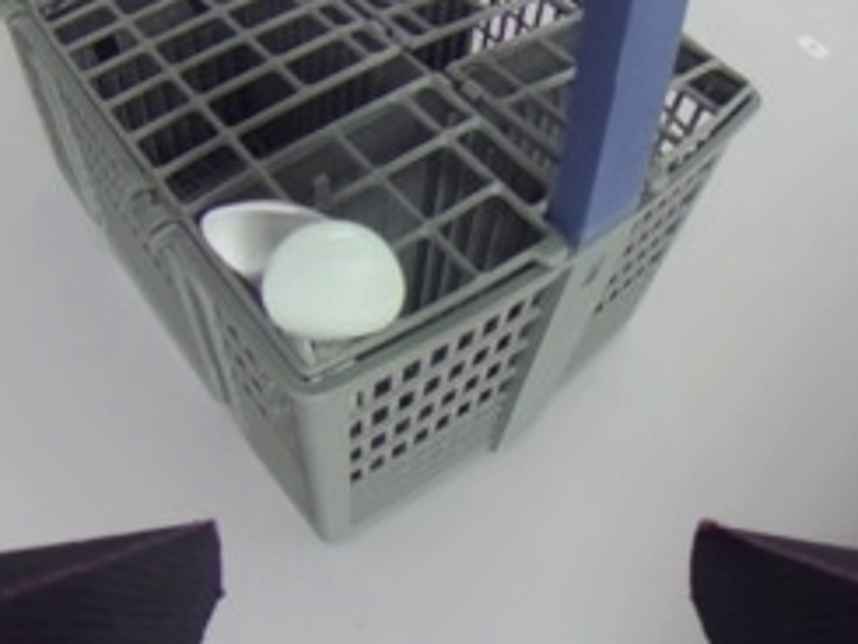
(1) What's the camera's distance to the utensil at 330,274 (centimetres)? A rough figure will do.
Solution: It's 14 cm away.
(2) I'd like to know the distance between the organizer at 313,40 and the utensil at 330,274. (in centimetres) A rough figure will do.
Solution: Straight line: 9 cm.
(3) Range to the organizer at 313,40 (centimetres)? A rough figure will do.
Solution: Close to 19 cm.
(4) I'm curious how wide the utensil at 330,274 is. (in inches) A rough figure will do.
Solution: Somewhere near 1 in.
